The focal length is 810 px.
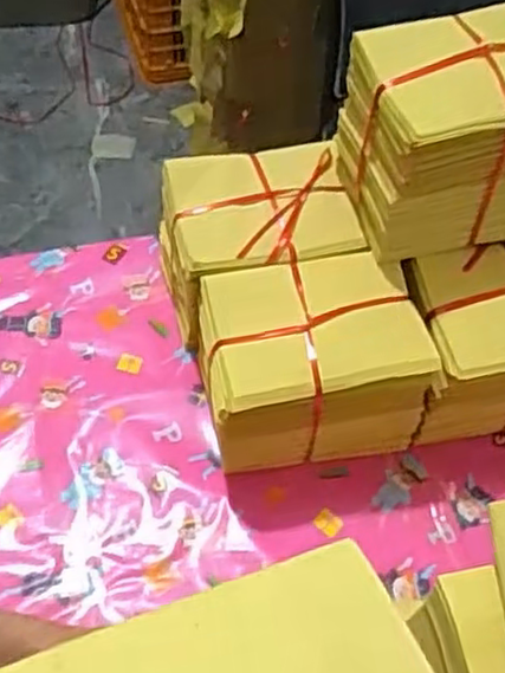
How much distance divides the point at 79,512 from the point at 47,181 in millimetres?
1352

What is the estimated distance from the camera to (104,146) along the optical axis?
1891 millimetres

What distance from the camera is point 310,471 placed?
69.8 cm

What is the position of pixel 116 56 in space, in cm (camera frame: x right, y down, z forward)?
(-36.5, -75.2, 215.0)

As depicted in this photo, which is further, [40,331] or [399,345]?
[40,331]

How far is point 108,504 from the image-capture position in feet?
2.22

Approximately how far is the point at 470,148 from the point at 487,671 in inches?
12.88

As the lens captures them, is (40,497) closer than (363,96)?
No

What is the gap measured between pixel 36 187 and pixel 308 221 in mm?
1336

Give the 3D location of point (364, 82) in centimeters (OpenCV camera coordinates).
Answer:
(8.1, -18.4, 58.2)

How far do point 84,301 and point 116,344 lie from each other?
0.193 feet

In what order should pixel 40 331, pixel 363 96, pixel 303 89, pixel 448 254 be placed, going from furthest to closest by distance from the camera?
pixel 303 89, pixel 40 331, pixel 448 254, pixel 363 96

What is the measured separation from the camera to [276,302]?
643mm

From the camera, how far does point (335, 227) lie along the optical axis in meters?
0.67

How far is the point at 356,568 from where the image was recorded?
1.199 ft

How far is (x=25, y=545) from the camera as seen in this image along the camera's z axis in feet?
2.14

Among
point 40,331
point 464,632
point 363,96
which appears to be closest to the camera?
point 464,632

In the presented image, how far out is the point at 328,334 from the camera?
24.06 inches

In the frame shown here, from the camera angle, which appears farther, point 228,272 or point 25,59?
point 25,59

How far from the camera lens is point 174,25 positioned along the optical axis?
1.85 m

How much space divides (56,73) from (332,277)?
1.62m

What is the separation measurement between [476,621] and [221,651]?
0.575 ft

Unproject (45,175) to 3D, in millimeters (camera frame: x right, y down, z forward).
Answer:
(-486, -378, 1891)
